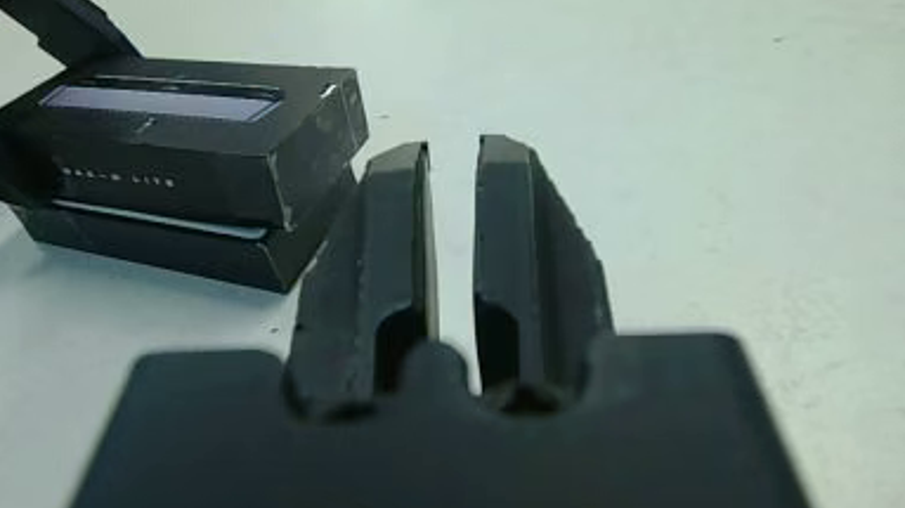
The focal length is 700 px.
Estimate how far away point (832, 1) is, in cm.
28.8
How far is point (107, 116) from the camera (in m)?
0.215
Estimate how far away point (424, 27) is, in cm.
32.7
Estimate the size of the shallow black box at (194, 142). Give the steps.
Actual size: about 11.0 cm
Edge pixels: (5, 133), (359, 150)
Apparent size = sqrt((359 - 5)^2 + (150 - 133)^2) = 354 px
